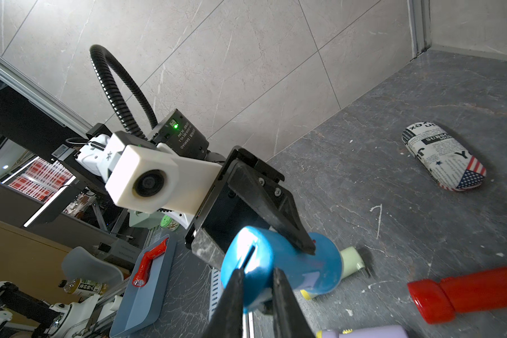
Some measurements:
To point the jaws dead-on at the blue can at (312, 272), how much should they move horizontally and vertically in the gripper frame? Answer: Right by 0.033 m; down by 0.023 m.
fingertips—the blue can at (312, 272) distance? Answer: Approximately 0.045 m.
